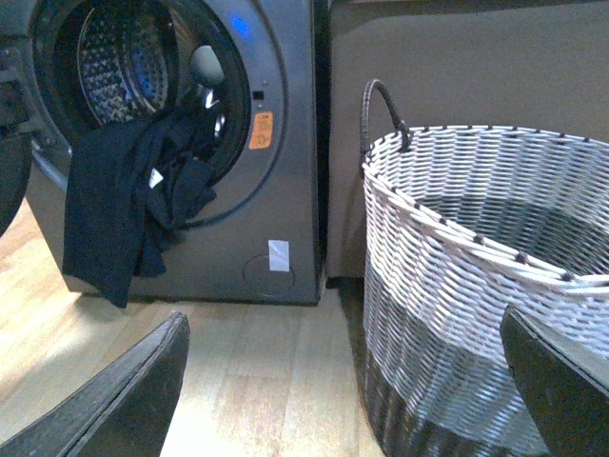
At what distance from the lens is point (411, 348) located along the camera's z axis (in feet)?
1.40

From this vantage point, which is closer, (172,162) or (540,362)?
(540,362)

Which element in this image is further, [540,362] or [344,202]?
[344,202]

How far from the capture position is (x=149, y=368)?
7.8cm

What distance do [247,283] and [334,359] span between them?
8.85 inches

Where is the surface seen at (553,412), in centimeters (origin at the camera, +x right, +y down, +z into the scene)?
(5.2, 3.8, 7.9)

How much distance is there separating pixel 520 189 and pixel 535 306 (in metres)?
0.37

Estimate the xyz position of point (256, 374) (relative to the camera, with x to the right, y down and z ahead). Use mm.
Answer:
(-90, 263, 703)

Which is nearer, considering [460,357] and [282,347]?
[460,357]

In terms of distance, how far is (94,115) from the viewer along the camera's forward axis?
707 millimetres

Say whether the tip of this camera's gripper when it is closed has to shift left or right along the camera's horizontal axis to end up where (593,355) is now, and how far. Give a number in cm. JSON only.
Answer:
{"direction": "right", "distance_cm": 4.9}

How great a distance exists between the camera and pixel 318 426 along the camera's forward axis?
0.62 m

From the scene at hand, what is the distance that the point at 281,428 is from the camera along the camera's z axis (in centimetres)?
62.1

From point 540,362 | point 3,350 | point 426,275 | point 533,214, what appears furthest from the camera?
point 3,350

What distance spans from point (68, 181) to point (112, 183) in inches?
3.50

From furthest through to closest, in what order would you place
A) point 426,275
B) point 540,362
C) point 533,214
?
point 533,214 → point 426,275 → point 540,362

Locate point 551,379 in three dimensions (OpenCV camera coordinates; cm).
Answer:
(5.2, 3.1, 7.9)

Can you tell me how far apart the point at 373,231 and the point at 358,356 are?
0.40 metres

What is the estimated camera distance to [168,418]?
0.09 meters

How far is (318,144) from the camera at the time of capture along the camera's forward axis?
62.8cm

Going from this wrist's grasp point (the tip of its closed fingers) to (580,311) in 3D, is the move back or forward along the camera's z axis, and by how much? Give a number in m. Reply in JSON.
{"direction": "forward", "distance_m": 0.180}

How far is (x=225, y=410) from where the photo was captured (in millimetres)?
649

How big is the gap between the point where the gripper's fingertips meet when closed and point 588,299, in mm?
264

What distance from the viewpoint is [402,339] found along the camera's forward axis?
1.423 ft

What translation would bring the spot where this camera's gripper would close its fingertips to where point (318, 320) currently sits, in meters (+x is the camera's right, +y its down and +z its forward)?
(0.021, 0.164, 0.712)

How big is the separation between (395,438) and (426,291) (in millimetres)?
281
